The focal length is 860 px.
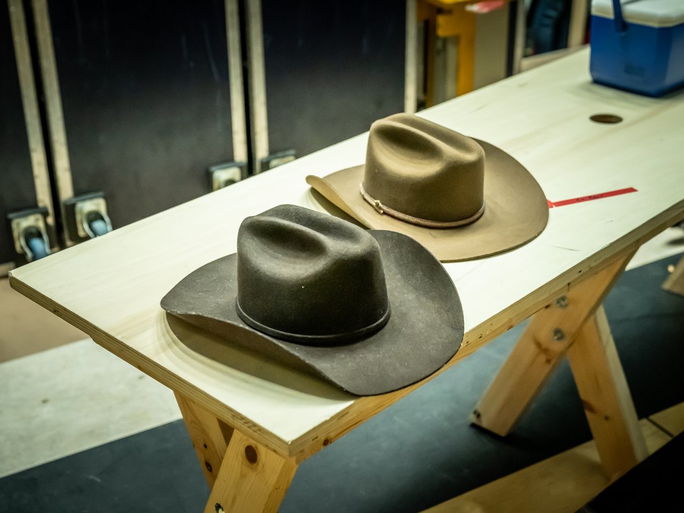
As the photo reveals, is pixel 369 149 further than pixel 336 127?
No

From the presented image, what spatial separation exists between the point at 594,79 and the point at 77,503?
192 centimetres

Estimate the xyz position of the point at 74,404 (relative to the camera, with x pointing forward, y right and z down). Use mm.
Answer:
(2603, -806, 446)

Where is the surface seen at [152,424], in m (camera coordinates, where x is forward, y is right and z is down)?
(2.52, -0.55, 0.49)

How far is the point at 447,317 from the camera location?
147 cm

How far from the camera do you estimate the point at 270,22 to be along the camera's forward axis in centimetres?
328

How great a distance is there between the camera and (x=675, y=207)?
186 centimetres

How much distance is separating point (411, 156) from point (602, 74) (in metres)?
1.10

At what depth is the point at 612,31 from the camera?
2.49m

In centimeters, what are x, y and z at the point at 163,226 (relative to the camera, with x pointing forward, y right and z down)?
(180, -37, -6)

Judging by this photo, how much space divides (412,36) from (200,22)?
0.94 meters

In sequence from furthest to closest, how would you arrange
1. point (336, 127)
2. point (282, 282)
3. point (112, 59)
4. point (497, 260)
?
point (336, 127), point (112, 59), point (497, 260), point (282, 282)

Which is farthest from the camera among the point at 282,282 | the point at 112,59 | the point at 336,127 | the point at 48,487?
the point at 336,127

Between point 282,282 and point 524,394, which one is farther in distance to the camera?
point 524,394

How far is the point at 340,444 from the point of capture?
2448mm

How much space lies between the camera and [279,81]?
339 cm

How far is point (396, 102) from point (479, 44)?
1.49 feet

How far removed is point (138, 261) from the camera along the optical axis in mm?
1671

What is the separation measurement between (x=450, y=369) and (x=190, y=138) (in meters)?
1.36

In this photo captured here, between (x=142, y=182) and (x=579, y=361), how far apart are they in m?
1.83

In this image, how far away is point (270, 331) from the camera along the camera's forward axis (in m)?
1.36

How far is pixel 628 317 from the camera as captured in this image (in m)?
3.04

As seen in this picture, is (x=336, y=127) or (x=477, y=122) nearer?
(x=477, y=122)
